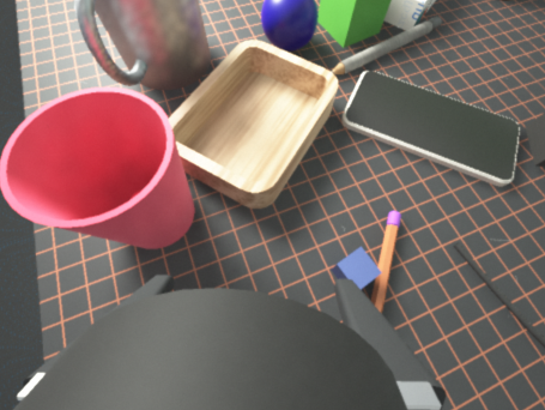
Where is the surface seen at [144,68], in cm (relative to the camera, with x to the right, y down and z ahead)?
(-10.6, -11.4, 23.2)

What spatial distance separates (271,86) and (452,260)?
211 millimetres

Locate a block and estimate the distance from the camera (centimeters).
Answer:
(357, 269), 17.5 centimeters

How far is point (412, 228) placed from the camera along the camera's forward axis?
208 mm

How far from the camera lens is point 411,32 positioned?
276 millimetres

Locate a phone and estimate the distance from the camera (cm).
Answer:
(434, 127), 23.4 cm

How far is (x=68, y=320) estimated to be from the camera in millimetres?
184

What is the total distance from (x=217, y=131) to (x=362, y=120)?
0.126m

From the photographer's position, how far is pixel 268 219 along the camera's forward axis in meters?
0.210

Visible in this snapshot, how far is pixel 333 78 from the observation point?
226mm

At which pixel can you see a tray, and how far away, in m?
[253, 121], 0.242 m

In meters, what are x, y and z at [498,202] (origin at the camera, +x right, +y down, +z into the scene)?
(0.184, -0.003, 0.216)

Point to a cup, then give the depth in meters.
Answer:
(100, 169), 0.181 meters

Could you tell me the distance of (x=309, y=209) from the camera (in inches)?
8.41

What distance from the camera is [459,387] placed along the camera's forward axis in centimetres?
16.8

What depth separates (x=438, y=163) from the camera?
228mm

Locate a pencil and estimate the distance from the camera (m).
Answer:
(386, 260), 0.190 m

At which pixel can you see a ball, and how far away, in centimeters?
[289, 16], 23.6 centimeters
